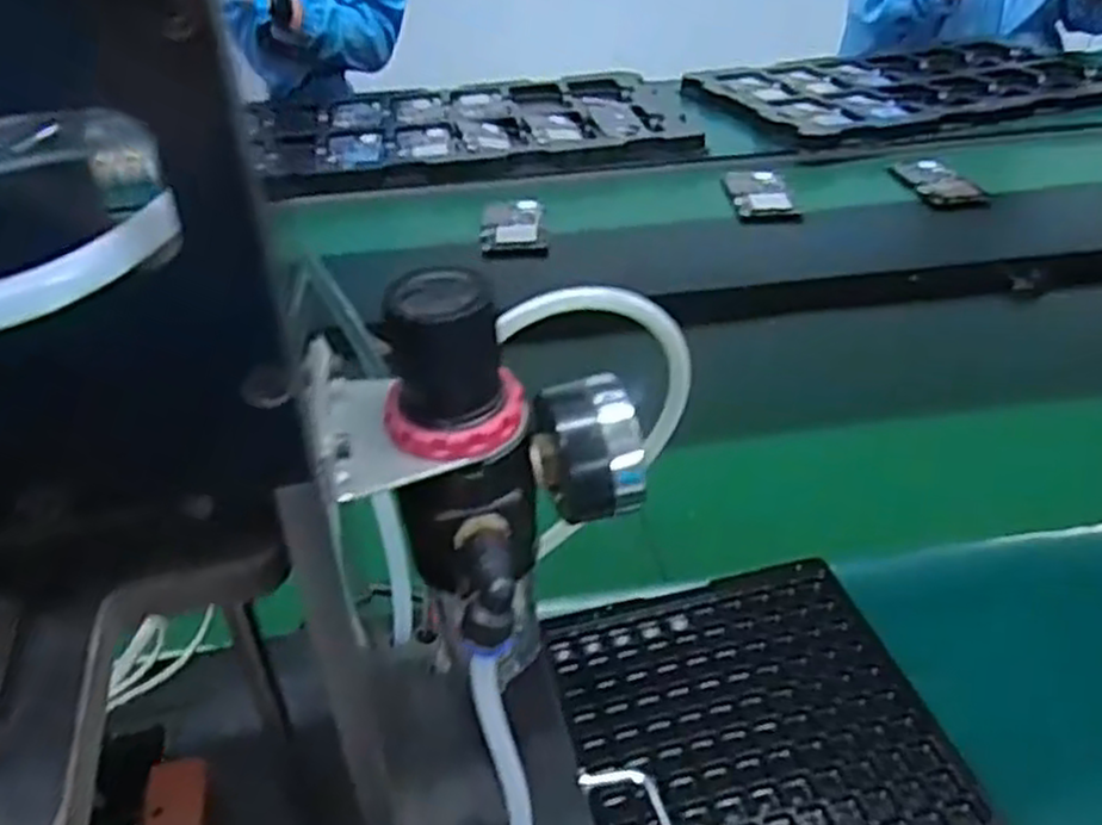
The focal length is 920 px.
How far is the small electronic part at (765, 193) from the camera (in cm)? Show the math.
Opposite edges: (721, 180), (800, 215)
Real size ≈ 9.4 cm
Size in the image = √((800 − 721)² + (215 − 180)²) = 86 px
Depth = focal length × real size / size in the image = 920 × 9.4 / 86 = 100.6 cm
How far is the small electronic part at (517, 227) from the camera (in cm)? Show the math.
Opposite edges: (479, 230), (545, 230)
Real size ≈ 6.7 cm
Size in the image = 545 − 479 = 66 px
Depth = focal length × real size / size in the image = 920 × 6.7 / 66 = 93.4 cm
